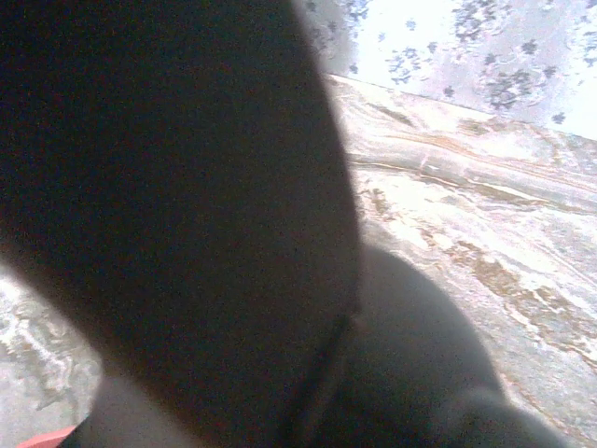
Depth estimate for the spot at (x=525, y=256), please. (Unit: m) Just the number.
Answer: 0.307
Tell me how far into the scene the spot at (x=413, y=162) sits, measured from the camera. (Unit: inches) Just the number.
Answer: 14.7
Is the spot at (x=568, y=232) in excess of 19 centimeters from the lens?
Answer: Yes.
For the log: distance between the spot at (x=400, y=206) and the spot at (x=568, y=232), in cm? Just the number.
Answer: 14.7
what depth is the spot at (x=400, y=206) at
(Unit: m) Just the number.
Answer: 0.343
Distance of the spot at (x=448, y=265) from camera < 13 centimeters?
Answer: No.
